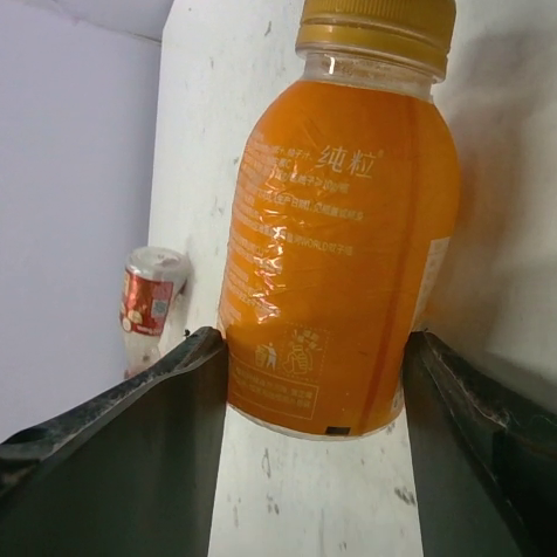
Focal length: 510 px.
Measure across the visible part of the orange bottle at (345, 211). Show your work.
Actual size ≈ 5.6 cm
Endpoints: (235, 197), (453, 225)
Size in the image = √((453 − 235)² + (225 − 197)²) = 220 px
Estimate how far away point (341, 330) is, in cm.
12.4
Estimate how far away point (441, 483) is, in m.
0.103
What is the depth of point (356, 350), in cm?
12.6
